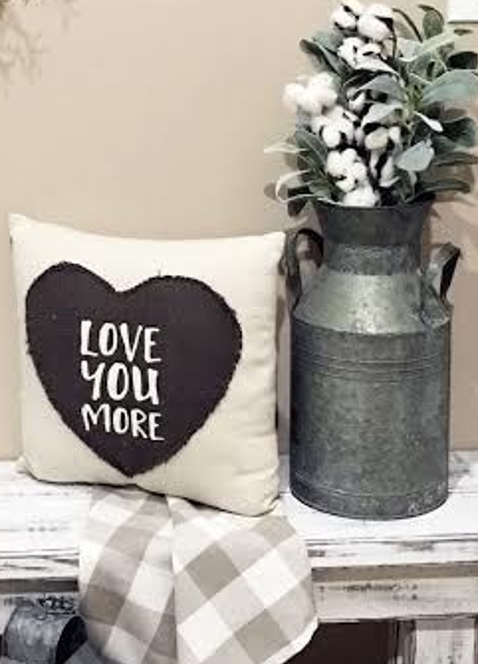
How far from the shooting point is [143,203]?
1848mm

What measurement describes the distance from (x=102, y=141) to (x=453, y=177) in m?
0.45

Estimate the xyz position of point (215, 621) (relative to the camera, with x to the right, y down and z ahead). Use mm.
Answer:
(-28, 328, 1704)

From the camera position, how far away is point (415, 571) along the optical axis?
1758 mm

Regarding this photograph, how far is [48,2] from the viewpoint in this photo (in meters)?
1.76

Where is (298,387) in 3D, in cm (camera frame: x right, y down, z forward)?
(7, 7, 179)

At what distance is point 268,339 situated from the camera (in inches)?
68.7

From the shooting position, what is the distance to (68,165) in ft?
5.98

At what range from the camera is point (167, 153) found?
1832 mm

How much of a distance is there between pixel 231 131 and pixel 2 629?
66cm

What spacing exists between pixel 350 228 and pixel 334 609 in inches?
17.7

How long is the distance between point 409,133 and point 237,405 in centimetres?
38

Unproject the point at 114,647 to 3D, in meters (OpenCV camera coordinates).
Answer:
(-0.15, 0.37, 1.74)

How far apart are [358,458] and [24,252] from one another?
0.47m

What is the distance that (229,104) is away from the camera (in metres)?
1.82

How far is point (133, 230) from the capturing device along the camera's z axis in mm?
1859

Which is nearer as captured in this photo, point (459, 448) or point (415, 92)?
point (415, 92)

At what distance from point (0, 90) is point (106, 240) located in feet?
0.78

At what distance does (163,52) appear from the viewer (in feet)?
5.88
